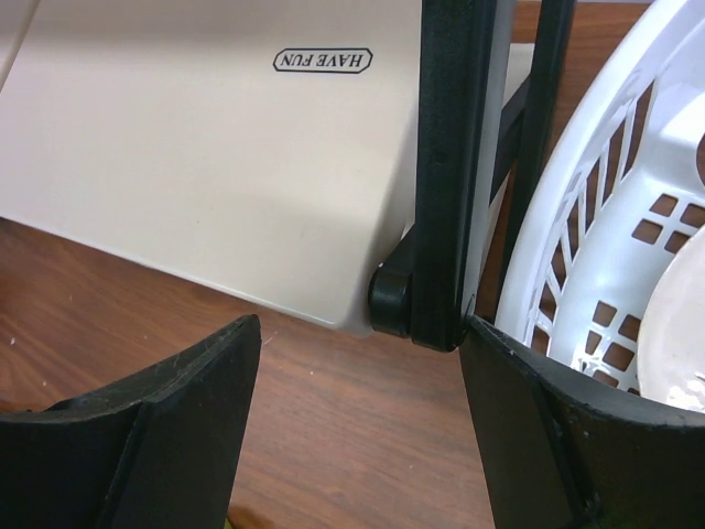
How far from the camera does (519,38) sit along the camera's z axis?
36.8 centimetres

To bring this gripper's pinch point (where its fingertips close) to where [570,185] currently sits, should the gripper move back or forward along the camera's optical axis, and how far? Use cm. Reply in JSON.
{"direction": "forward", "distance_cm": 3.4}

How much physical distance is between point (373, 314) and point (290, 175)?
5.4cm

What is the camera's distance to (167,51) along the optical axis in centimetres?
18.0

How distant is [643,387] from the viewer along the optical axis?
243 millimetres

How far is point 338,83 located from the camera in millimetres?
145

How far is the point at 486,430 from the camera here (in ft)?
0.38

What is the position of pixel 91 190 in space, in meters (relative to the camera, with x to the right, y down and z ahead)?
(-0.112, -0.034, 0.178)

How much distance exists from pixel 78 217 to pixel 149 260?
1.85 inches

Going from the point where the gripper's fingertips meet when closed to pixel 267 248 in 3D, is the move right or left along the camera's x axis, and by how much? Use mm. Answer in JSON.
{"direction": "left", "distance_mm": 29}

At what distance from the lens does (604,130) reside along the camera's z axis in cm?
19.0

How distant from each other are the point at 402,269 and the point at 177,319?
0.38 m

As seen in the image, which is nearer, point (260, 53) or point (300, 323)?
point (260, 53)

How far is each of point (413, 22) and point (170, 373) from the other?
12.5 cm

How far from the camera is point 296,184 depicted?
0.470 ft

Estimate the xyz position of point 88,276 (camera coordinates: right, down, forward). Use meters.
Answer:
(-0.325, 0.006, 0.511)

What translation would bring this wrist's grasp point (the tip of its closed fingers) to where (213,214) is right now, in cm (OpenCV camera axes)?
(-5.1, -3.8, 0.3)

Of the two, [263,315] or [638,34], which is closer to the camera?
[638,34]

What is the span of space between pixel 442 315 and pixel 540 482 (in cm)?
4.9

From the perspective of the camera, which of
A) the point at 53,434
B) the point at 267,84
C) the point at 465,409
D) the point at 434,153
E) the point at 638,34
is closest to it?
the point at 53,434

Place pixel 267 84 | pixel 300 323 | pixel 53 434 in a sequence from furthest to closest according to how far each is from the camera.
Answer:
1. pixel 300 323
2. pixel 267 84
3. pixel 53 434

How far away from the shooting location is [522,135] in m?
0.21

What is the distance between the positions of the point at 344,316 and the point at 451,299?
32 millimetres

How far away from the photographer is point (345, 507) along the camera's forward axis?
34.8 centimetres

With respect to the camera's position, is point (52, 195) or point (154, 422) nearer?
point (154, 422)

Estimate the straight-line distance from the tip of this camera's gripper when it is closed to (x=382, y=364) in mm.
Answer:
218

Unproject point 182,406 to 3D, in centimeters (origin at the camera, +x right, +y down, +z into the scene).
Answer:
(-3.6, 2.7, 8.6)
